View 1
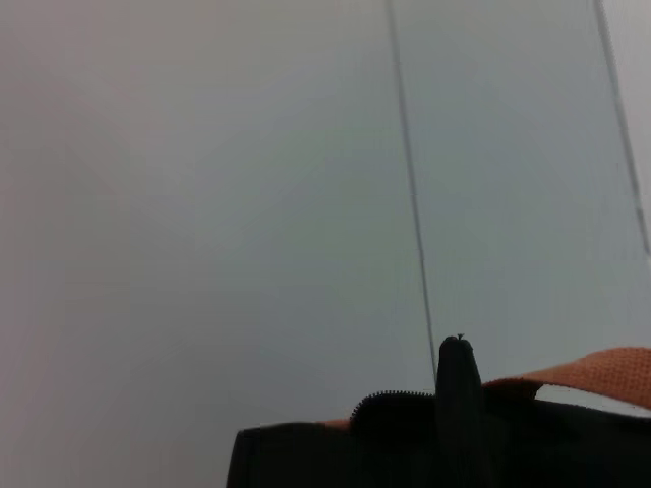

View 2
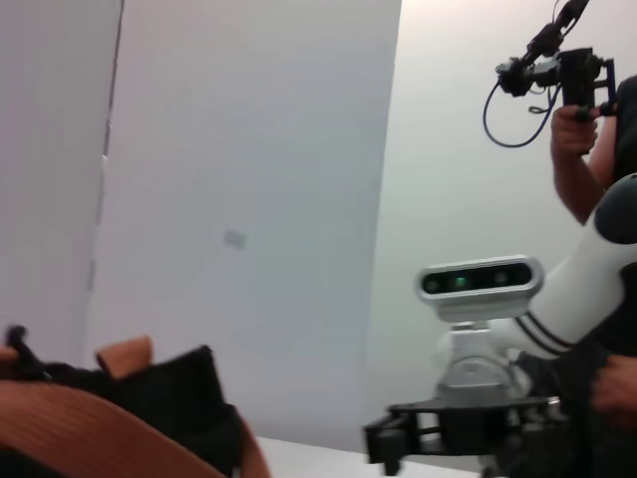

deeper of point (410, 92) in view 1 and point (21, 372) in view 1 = point (410, 92) in view 1
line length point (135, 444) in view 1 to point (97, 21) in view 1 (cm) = 28.1
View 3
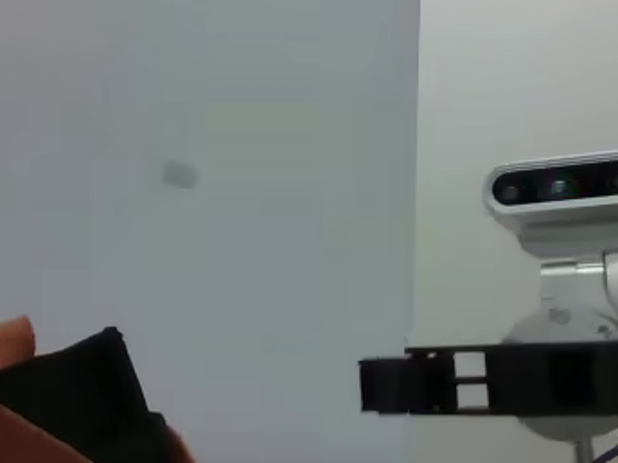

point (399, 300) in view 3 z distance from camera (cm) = 94.2
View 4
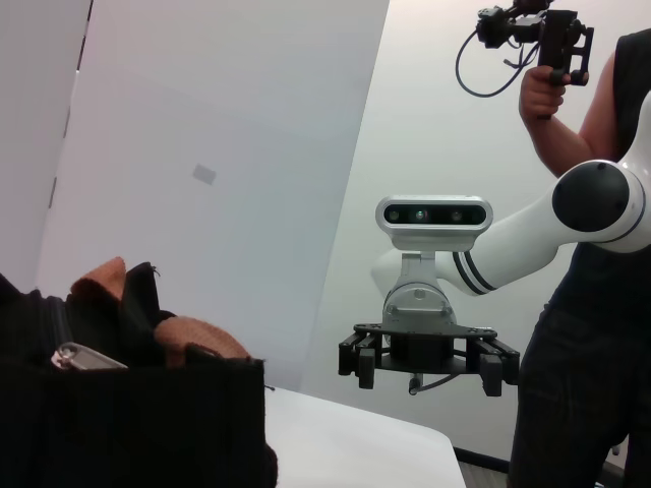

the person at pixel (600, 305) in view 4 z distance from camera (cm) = 106.9
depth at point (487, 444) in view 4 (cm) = 265.3
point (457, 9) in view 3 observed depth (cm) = 225.0
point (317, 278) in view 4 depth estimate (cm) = 91.1
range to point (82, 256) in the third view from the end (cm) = 86.9
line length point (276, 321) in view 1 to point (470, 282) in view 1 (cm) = 21.7
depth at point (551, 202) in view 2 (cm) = 218.3
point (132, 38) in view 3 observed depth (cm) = 94.7
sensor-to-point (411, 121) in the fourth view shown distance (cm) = 221.7
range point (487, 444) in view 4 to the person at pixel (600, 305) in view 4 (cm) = 176.2
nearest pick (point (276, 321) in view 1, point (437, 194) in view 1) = point (276, 321) in view 1
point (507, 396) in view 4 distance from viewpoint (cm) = 266.8
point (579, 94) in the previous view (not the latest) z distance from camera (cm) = 223.2
